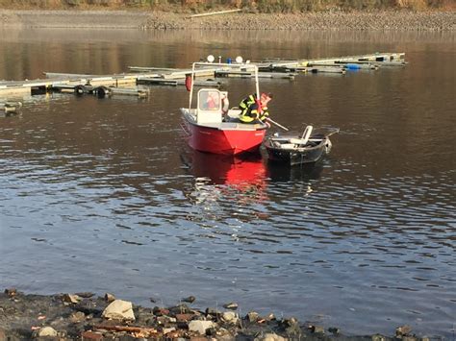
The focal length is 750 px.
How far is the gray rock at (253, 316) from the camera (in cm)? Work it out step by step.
Opposite edges: (245, 316), (258, 316)
Actual size ≈ 24.2 cm
Size in the image = 258 − 245 = 13 px
Depth = focal length × actual size ÷ size in the image = 750 × 24.2 ÷ 13 = 1396.2 cm
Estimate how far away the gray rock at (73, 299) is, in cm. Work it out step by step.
Opposite edges: (62, 297), (81, 299)
Actual size ≈ 37.4 cm
Size in the image = √((81 − 62)² + (299 − 297)²) = 19 px
Depth = focal length × actual size ÷ size in the image = 750 × 37.4 ÷ 19 = 1476.3 cm
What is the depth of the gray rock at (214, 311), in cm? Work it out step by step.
Opposite edges: (205, 311), (220, 313)
Actual size ≈ 28.1 cm
Size in the image = √((220 − 205)² + (313 − 311)²) = 15 px
Depth = focal length × actual size ÷ size in the image = 750 × 28.1 ÷ 15 = 1405.0 cm
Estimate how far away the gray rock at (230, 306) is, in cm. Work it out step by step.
Opposite edges: (223, 305), (238, 307)
Actual size ≈ 28.8 cm
Size in the image = √((238 − 223)² + (307 − 305)²) = 15 px
Depth = focal length × actual size ÷ size in the image = 750 × 28.8 ÷ 15 = 1440.0 cm
